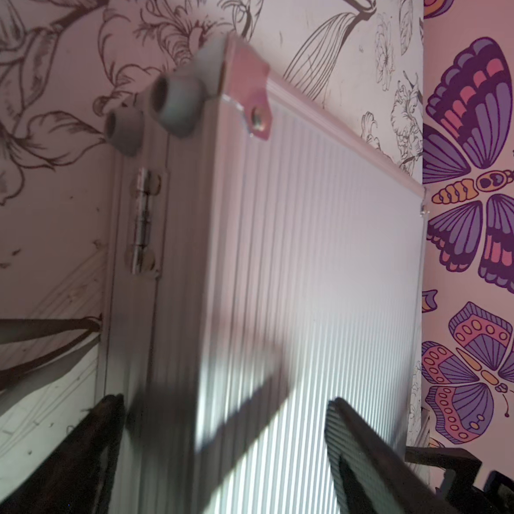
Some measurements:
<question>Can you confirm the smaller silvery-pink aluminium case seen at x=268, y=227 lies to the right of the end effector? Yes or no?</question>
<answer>yes</answer>
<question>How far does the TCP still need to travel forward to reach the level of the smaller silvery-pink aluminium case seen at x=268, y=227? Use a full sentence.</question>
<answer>Measured along the approach axis, the fingertips are short of the smaller silvery-pink aluminium case seen at x=268, y=227 by 1.6 centimetres.</answer>
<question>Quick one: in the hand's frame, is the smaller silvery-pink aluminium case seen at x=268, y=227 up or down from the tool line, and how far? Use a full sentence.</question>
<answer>To bring the jaws onto the smaller silvery-pink aluminium case seen at x=268, y=227 vertically in the wrist view, the gripper should travel 5.5 centimetres up.</answer>
